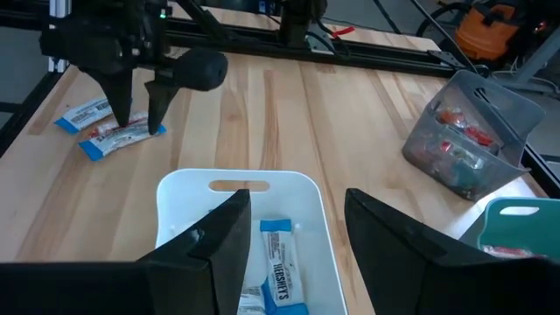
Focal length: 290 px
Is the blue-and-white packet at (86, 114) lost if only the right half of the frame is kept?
yes
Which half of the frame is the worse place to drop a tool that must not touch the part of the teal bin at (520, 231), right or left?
right
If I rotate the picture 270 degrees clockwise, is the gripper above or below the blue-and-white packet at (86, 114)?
above
